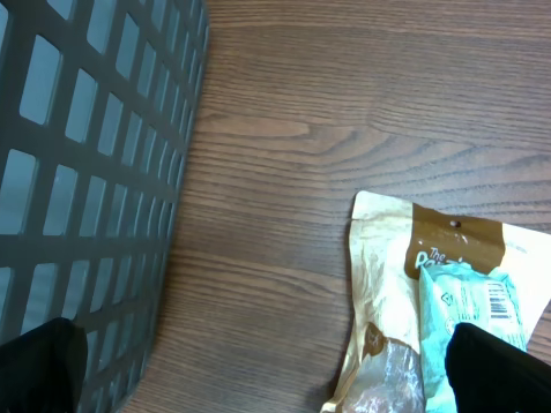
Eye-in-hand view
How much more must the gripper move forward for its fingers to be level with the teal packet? Approx. 0.125 metres
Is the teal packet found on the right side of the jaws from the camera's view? Yes
